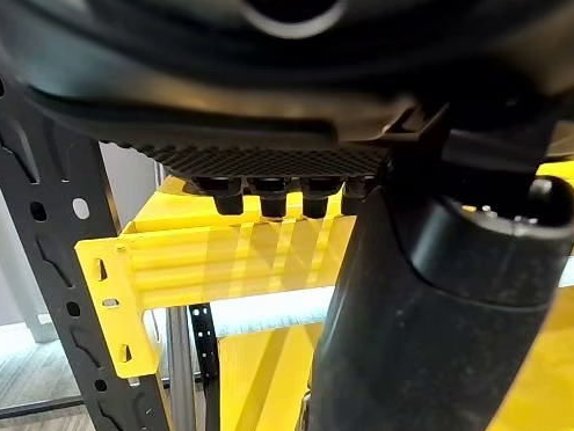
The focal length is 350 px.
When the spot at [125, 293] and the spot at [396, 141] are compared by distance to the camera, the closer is the spot at [396, 141].
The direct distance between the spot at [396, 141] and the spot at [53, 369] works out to 127.5 cm.
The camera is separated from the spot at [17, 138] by 20.0 cm.
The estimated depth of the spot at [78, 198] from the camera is 21.1 cm.
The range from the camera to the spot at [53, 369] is 102.0 cm.
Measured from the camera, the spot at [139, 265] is 22.4 cm away.
